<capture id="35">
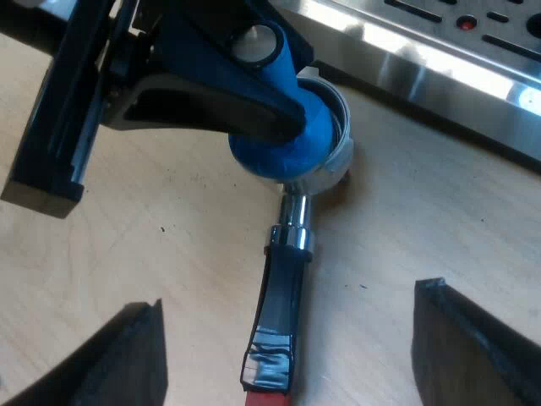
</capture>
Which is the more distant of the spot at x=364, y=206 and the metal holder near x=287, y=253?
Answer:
the spot at x=364, y=206
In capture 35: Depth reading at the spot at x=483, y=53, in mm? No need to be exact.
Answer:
approximately 270mm
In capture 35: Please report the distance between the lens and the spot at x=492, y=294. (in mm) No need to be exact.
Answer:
approximately 268mm
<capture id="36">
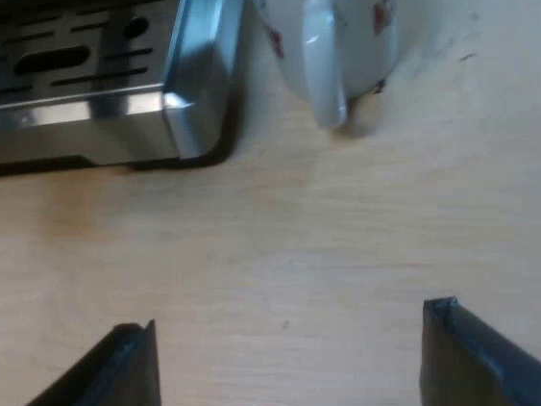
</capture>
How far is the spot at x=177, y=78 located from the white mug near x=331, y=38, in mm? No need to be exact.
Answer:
approximately 98mm
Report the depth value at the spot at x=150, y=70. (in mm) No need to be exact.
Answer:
approximately 355mm
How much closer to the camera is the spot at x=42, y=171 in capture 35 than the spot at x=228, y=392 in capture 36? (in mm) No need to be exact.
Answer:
155mm
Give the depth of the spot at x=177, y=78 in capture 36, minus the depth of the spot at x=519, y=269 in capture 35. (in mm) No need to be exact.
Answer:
78mm
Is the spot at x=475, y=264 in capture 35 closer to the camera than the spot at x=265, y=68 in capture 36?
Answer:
yes
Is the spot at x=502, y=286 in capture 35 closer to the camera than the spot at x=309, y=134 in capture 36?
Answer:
yes
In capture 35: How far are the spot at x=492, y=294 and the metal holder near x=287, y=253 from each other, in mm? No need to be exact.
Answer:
approximately 108mm
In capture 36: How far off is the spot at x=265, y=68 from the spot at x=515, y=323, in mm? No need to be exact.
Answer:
approximately 236mm
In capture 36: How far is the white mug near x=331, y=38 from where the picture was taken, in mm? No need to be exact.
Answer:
approximately 302mm
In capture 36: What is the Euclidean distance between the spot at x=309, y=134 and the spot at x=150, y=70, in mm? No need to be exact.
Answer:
approximately 104mm
